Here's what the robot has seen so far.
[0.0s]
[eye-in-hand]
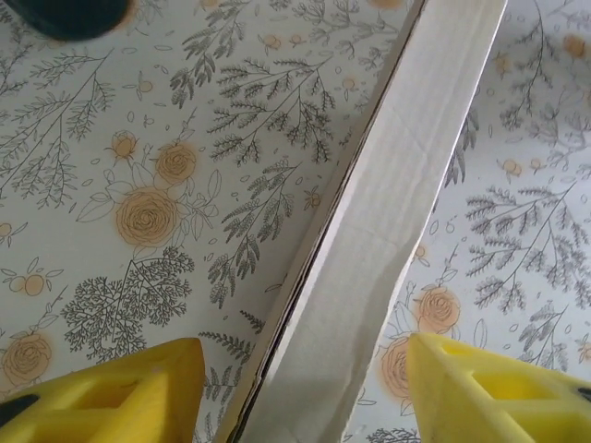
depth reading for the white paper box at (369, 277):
10 cm
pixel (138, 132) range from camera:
25 cm
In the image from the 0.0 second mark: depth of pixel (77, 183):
24 cm
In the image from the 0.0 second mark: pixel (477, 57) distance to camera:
12 cm
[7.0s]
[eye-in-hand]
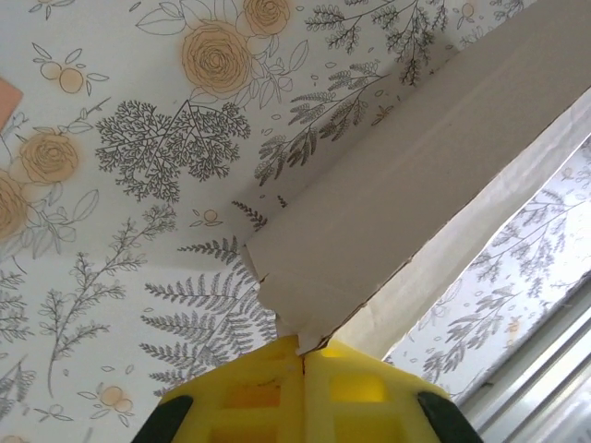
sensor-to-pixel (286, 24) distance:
21 cm
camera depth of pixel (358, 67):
23 cm
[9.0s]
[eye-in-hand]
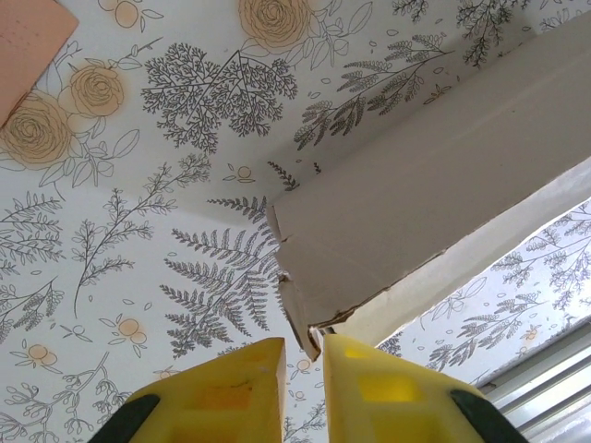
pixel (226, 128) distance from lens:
21 cm
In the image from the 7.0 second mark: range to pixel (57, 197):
20 cm
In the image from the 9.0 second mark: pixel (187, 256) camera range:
23 cm
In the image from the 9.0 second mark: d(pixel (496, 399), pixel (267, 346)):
30 cm
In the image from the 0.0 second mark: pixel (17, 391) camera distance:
21 cm
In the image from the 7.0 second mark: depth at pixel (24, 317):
20 cm
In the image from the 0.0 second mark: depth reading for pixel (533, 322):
23 cm
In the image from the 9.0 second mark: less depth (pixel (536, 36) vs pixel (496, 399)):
pixel (536, 36)
